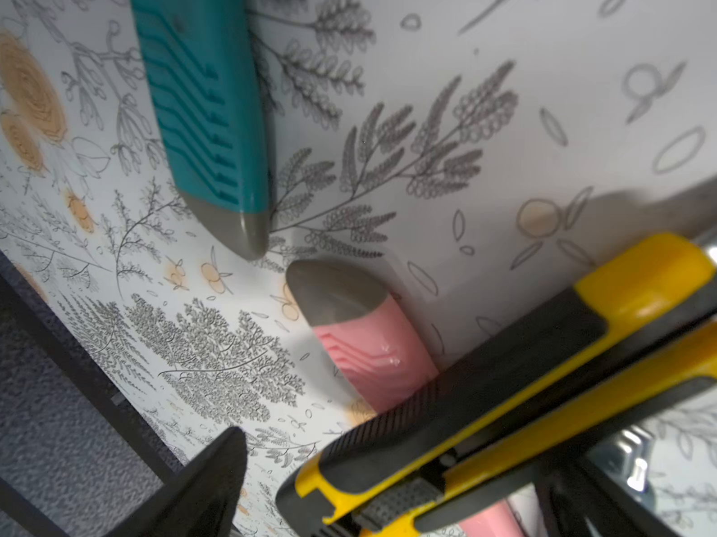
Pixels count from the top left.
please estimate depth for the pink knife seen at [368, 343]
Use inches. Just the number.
3.4
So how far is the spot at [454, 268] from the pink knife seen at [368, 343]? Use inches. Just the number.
1.2
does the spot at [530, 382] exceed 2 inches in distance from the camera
Yep.
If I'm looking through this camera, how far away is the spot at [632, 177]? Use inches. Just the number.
2.2
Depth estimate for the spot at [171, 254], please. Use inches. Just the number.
6.0
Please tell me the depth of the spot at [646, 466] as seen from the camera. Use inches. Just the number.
3.3
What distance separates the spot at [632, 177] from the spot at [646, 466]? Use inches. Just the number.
3.3
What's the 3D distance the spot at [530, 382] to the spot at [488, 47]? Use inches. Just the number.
2.6
